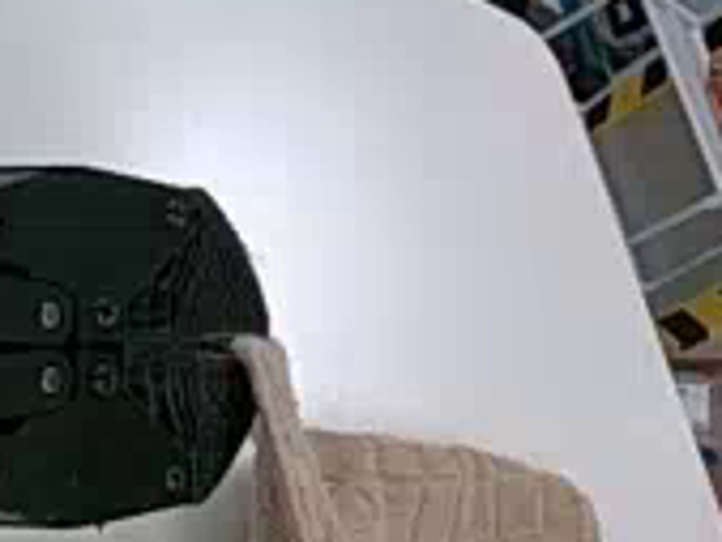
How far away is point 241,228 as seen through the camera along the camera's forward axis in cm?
40.3

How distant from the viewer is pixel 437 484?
37.8 centimetres

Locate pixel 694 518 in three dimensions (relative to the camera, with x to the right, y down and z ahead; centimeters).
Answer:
(20.0, 15.1, 52.8)

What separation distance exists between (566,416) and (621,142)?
2.012 metres

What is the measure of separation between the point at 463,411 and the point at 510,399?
0.038 metres

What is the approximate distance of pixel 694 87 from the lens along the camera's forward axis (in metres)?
1.924

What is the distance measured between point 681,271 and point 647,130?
390mm

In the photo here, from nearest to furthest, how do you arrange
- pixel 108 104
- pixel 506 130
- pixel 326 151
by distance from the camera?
pixel 108 104 < pixel 326 151 < pixel 506 130

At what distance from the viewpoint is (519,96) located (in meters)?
0.615

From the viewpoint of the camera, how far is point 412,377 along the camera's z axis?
0.426 meters

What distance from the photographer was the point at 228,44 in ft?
1.477

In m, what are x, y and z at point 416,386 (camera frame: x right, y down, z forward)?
(0.026, 0.053, 0.424)

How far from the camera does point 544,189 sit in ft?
1.904

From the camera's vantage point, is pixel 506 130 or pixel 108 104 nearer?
pixel 108 104

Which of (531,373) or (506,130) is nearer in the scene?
(531,373)

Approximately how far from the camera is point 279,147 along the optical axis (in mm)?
442

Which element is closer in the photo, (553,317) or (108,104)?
(108,104)

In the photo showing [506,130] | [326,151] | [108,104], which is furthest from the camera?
[506,130]

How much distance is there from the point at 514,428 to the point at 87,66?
24.4cm

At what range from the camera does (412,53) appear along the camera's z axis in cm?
55.2

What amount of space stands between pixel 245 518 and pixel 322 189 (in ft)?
0.546

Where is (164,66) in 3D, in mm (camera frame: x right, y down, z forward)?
(-77, -84, 418)

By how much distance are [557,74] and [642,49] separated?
187.1 cm
